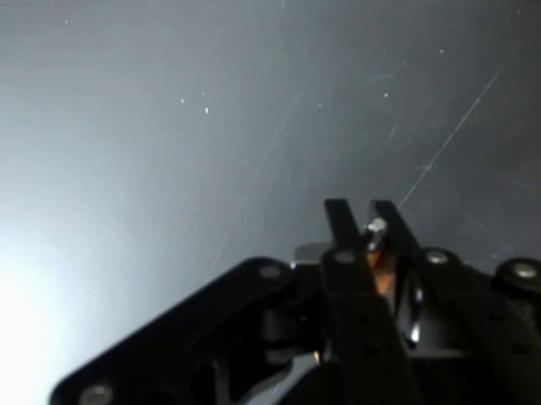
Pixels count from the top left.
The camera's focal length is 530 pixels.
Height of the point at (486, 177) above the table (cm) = 0
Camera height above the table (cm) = 24
